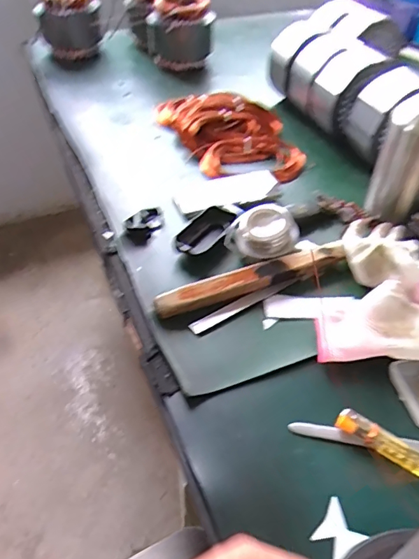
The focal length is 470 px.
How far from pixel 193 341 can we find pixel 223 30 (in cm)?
93.6

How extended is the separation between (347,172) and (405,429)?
50.5cm

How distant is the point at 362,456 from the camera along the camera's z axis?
1.476ft

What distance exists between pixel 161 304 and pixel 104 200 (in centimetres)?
26.2

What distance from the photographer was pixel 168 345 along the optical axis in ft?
1.744

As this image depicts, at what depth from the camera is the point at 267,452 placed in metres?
0.451

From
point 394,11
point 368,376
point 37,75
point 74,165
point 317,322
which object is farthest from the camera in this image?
point 394,11

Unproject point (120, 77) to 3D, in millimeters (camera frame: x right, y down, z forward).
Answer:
(-210, -472, 1125)

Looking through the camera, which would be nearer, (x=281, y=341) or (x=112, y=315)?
(x=281, y=341)

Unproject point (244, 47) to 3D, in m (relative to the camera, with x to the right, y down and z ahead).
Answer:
(0.088, -0.591, 1.232)

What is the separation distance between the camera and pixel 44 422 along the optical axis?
132.9 cm

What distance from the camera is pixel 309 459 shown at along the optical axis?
0.446 metres

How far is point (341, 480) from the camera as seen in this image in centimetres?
43.0

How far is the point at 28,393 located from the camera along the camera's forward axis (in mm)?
1378

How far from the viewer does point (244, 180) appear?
77.3 centimetres

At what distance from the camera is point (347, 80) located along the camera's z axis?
85.1 cm

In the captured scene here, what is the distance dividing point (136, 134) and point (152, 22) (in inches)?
14.38

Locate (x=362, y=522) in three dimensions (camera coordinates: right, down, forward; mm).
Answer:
(134, 212, 404)

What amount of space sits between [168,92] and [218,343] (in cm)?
83.0

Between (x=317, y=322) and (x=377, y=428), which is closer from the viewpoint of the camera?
(x=377, y=428)

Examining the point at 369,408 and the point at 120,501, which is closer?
the point at 369,408

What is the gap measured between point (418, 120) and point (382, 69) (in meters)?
0.195

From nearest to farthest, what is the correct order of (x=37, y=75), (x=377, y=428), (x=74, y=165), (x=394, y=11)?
(x=377, y=428) < (x=74, y=165) < (x=37, y=75) < (x=394, y=11)
